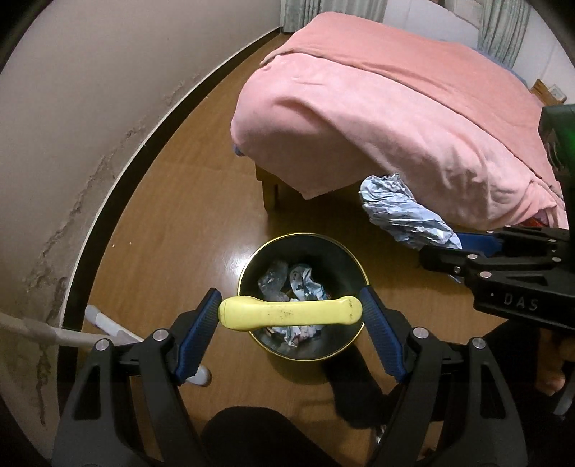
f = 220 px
(1) Please tell me the depth of the surface at 345,380 as seen from the camera.
Solution: 451 mm.
(2) Check whether the distance from the camera to the surface at 312,252 is below 700 mm.
Solution: Yes.
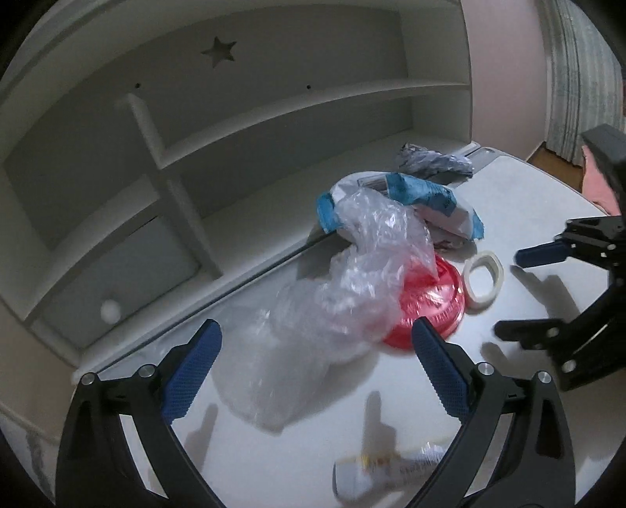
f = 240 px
(3) Please tell me the depth of the surface at 251,347 as seen from the camera.
Solution: 171 mm.
(4) Check whether the distance from the camera to the surface at 380,245 is below 200 mm.
Solution: Yes.
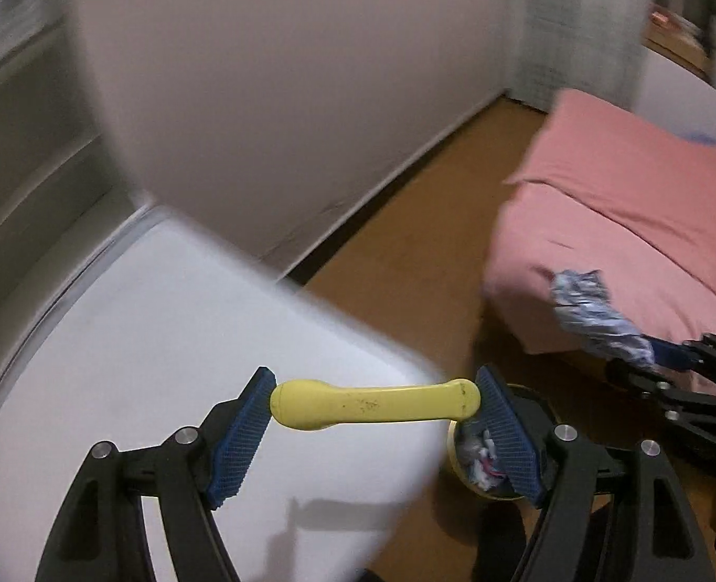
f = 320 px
(5) Please tell me the depth of the surface at 403,194 as seen from the camera.
Solution: 1364 mm.
(6) Check whether the distance from the camera to the surface at 517,85 is below 1000 mm.
Solution: No.
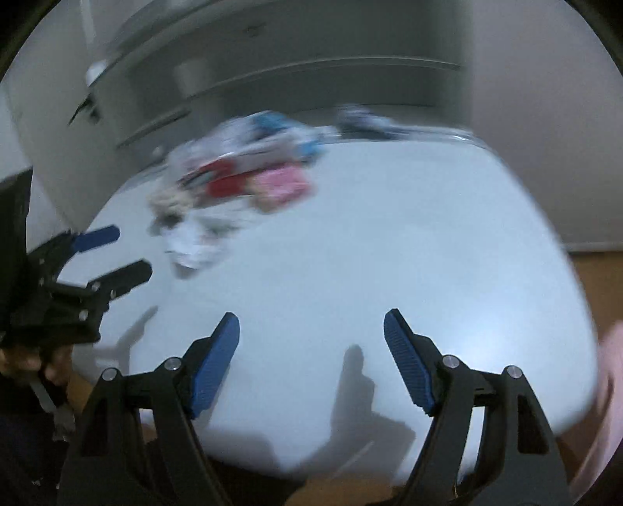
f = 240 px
(7) Please tell me the depth of the surface at 426,380 as seen from the camera.
Solution: 65 mm.
(8) Check whether the distance from the camera to the surface at 444,185 is below 100 mm.
Solution: No.
